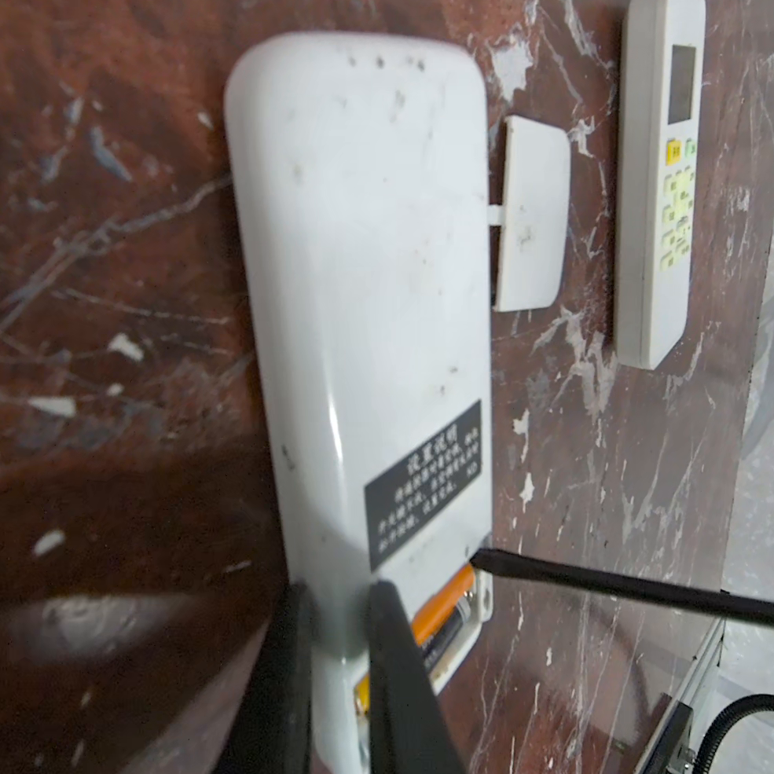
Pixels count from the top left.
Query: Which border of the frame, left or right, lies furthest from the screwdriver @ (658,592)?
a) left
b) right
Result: a
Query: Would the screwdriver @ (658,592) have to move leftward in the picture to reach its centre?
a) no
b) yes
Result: b
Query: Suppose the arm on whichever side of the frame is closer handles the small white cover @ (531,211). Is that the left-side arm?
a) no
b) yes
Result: a
